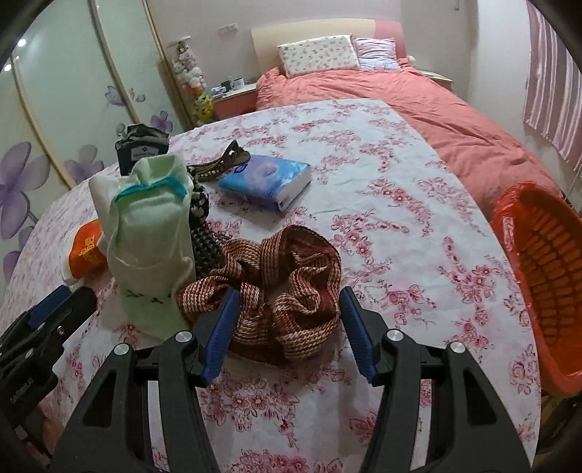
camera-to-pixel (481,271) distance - 0.120 metres
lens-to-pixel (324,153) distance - 0.236 metres
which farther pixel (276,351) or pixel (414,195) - Pixel (414,195)
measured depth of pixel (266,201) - 0.181 metres
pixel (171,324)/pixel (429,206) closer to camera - Pixel (171,324)
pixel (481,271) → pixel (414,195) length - 0.090 metres
